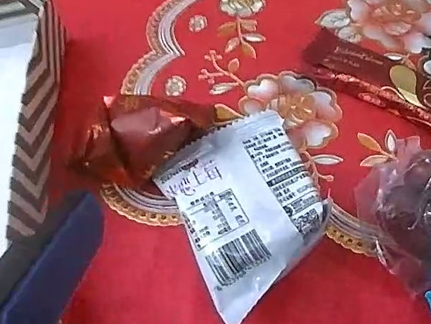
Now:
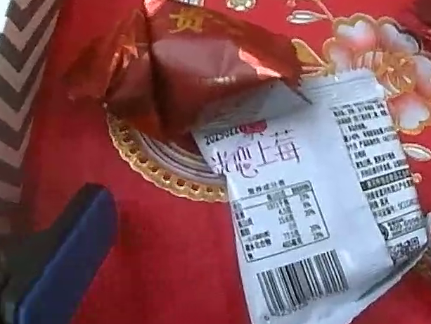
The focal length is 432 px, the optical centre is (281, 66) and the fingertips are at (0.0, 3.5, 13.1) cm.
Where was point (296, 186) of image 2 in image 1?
[222, 194]
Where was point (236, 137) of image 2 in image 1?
[180, 173]
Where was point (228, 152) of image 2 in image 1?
[176, 184]
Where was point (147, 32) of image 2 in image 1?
[106, 115]
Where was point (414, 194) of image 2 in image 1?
[311, 182]
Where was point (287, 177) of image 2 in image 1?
[215, 189]
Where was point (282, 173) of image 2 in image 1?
[212, 187]
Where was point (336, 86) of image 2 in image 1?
[246, 126]
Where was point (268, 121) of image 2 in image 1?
[200, 158]
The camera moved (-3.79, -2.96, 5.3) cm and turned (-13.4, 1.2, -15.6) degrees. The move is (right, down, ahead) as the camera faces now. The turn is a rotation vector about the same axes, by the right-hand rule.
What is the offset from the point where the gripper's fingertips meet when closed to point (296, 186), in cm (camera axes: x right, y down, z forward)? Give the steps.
Match in image 1: (222, 194)
Lens distortion: small
Corrected for the turn = (222, 194) rotated by (13.4, -1.2, 15.6) degrees = (197, 70)
Parallax in y = 70 - 186 = -116 px
Pixels from centre = 70 - 66 = 4 px
Depth = (focal length × move down - pixels from centre × move ahead) / parallax = (432 × (-2.96) - 4 × 5.3) / (-116) = (-1278.72 - 21.2) / (-116) = -1299.92 / (-116) = 11.2 cm
Right of the camera = (x - centre x) × depth / focal length = (296 - 281) × 11.2 / 432 = 0.4 cm
Down from the camera = (y - centre y) × depth / focal length = (186 - 66) × 11.2 / 432 = 3.1 cm
Offset = (right, down, depth) - fingertips = (0.4, 3.1, 11.2) - (0.0, 3.5, 13.1) = (0.4, -0.4, -1.9) cm
Would the fingertips close on that exact spot? yes
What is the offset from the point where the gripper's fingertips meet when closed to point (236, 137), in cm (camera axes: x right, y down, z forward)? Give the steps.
Match in image 1: (180, 173)
Lens distortion: small
Corrected for the turn = (180, 173) rotated by (13.4, -1.2, 15.6) degrees = (162, 40)
Parallax in y = 40 - 137 = -97 px
Pixels from centre = 40 - 66 = -26 px
Depth = (focal length × move down - pixels from centre × move ahead) / parallax = (432 × (-2.96) - (-26) × 5.3) / (-97) = (-1278.72 - (-137.8)) / (-97) = -1140.92 / (-97) = 11.8 cm
Right of the camera = (x - centre x) × depth / focal length = (236 - 281) × 11.8 / 432 = -1.2 cm
Down from the camera = (y - centre y) × depth / focal length = (137 - 66) × 11.8 / 432 = 1.9 cm
Offset = (right, down, depth) - fingertips = (-1.2, 1.9, 11.8) - (0.0, 3.5, 13.1) = (-1.2, -1.6, -1.3) cm
Would the fingertips close on that exact spot? maybe
